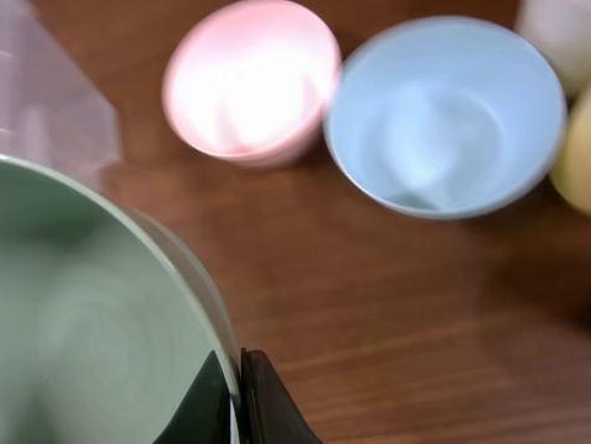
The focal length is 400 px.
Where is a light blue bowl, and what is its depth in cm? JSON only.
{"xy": [447, 116], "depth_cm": 26.4}
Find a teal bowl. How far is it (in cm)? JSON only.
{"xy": [42, 320], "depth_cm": 13.5}
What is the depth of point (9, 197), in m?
0.116
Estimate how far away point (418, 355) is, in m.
0.232
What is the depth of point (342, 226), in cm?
26.7
